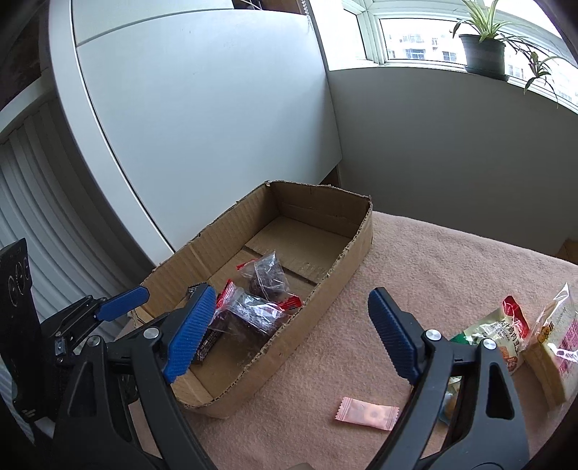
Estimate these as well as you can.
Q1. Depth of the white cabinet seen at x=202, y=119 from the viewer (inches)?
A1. 12.2 inches

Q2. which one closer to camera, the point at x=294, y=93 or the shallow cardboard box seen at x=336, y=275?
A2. The shallow cardboard box seen at x=336, y=275

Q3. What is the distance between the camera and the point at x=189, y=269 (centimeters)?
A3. 25.2 centimeters

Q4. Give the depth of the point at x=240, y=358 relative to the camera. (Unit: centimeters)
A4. 18.0 centimeters

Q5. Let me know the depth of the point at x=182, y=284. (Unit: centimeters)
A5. 24.9 centimeters

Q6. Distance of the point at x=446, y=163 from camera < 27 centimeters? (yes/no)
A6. No

